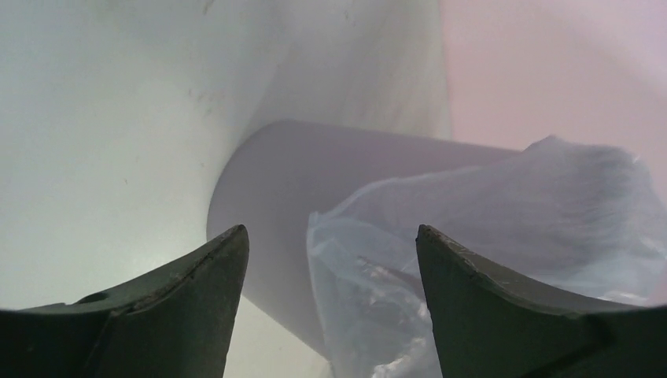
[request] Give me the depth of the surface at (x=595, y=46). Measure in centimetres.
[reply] Its depth is about 54.0 centimetres.
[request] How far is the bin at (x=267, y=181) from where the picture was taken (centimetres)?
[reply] The bin at (x=267, y=181) sits about 26.4 centimetres away.
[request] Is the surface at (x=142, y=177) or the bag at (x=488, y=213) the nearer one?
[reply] The bag at (x=488, y=213) is closest.
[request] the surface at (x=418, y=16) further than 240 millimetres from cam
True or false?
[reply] true
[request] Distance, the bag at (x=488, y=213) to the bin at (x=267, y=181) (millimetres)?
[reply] Approximately 161 millimetres.
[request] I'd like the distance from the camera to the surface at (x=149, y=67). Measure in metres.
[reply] 0.218 metres from the camera.
